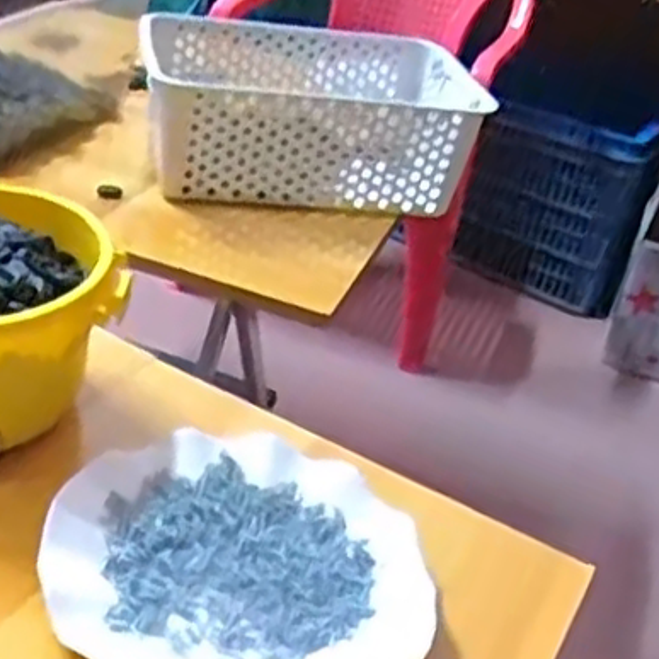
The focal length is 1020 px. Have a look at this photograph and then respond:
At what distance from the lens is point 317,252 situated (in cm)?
93.7

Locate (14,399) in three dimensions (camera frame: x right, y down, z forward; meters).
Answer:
(-0.165, 0.037, 0.529)

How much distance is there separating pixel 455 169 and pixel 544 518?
1011mm

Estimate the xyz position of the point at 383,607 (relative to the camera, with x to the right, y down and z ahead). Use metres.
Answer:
(0.025, 0.132, 0.499)

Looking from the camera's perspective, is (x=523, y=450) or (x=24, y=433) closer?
(x=24, y=433)

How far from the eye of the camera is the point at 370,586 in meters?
0.512

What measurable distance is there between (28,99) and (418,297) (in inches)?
40.61

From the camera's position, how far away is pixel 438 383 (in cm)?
171.8

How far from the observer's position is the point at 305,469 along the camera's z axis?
0.574 metres

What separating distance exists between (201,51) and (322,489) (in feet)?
1.912

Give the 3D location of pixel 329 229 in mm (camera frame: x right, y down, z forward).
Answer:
(0, -92, 930)

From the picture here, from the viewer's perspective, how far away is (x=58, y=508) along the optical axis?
50.3 cm

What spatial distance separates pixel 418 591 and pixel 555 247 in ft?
5.006

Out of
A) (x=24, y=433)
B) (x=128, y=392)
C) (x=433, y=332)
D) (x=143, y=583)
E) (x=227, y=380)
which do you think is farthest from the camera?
(x=433, y=332)

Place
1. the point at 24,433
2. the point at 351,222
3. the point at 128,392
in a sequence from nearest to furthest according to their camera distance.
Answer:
the point at 24,433, the point at 128,392, the point at 351,222

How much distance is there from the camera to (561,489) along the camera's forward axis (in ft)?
5.855

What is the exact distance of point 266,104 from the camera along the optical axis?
2.777 feet

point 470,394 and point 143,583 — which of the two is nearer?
point 143,583

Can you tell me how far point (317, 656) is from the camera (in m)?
0.476

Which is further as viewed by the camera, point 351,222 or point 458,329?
point 458,329

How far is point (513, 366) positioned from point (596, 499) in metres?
0.299

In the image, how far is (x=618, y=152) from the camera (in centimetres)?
180.4

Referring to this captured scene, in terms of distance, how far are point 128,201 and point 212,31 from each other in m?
0.211
